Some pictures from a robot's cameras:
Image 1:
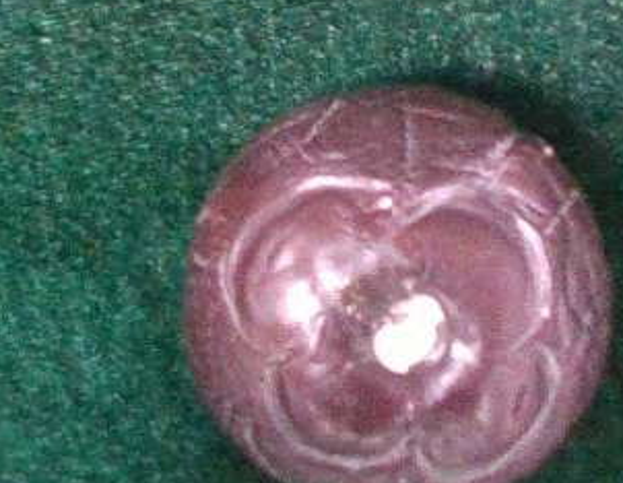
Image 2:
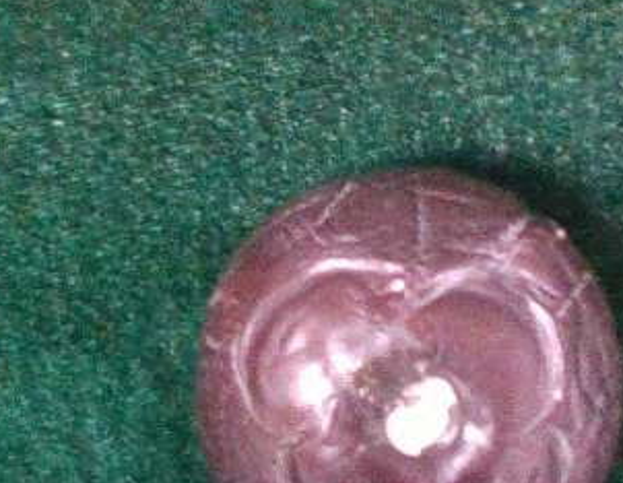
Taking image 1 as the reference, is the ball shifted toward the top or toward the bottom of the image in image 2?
toward the bottom
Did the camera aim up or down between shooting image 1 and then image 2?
up
